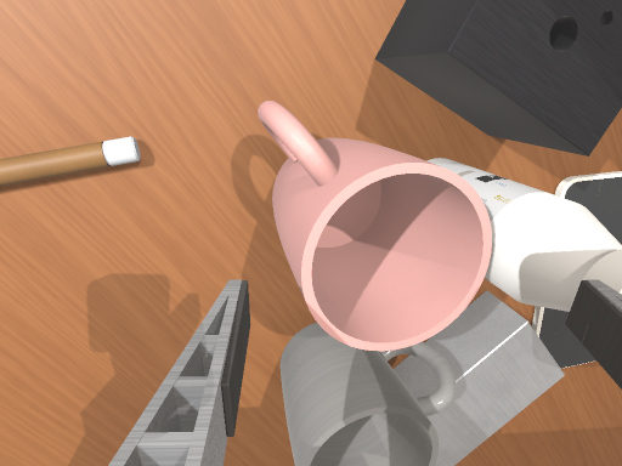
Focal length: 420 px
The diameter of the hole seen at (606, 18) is 0.6 centimetres.
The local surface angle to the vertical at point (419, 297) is 0°.
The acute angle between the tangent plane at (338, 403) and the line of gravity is 1°.
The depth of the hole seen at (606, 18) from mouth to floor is 0.3 centimetres.
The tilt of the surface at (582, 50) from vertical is 90°.
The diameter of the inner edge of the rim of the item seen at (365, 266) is 7.0 centimetres.
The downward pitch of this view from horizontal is 66°.
